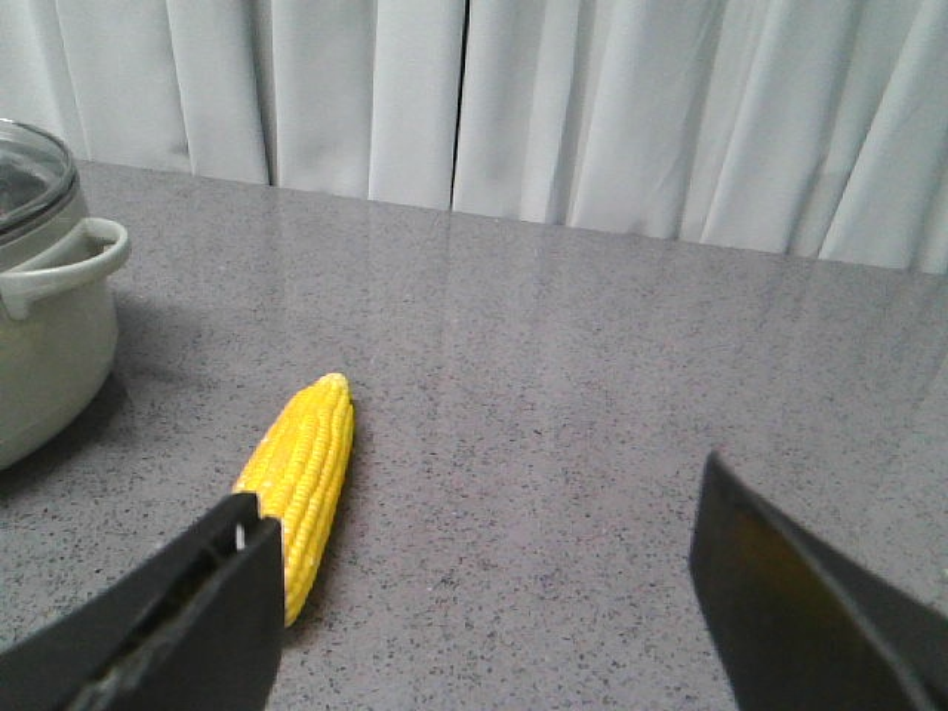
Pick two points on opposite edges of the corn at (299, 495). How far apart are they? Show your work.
True span ≈ 4.8 cm
Opposite edges: (239, 478), (334, 506)
Span in pixels = √((334 - 239)² + (506 - 478)²) = 99 px
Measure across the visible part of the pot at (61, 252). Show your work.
True span ≈ 16.8 cm
Opposite edges: (64, 145), (64, 425)
Span in pixels = 425 - 145 = 280 px
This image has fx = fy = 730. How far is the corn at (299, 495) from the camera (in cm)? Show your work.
Depth = focal length × true span / span in pixels = 730 × 4.8 / 99 = 35.4 cm
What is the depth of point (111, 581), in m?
0.347
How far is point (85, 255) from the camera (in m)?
0.393
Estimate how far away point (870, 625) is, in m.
0.073
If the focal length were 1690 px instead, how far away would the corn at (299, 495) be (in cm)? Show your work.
Depth = focal length × true span / span in pixels = 1690 × 4.8 / 99 = 81.9 cm
